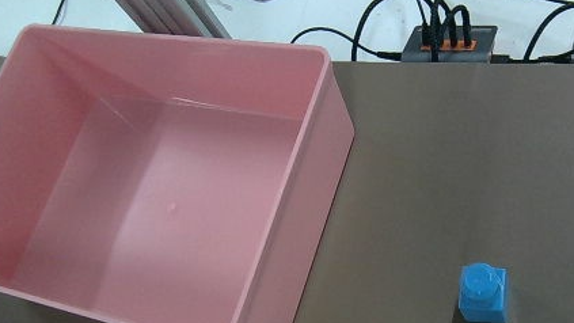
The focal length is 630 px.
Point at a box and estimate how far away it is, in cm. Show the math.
Pixel: (141, 183)
Edges: (101, 319), (182, 37)
Span in the image = sqrt((182 - 101)^2 + (319 - 37)^2) = 293 px
Actual span ≈ 25.9 cm
Depth = focal length * actual span / span in the image = 630 * 25.9 / 293 = 55.7 cm
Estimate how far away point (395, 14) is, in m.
0.740
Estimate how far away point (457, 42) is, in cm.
66.2
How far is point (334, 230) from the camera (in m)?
0.537
